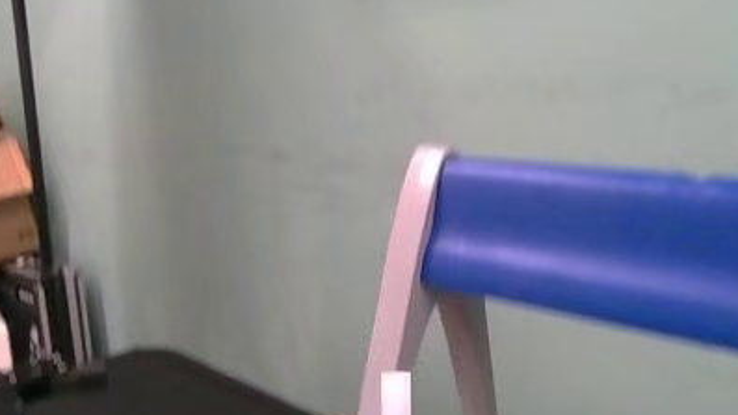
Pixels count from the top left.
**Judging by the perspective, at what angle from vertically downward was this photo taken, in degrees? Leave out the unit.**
80

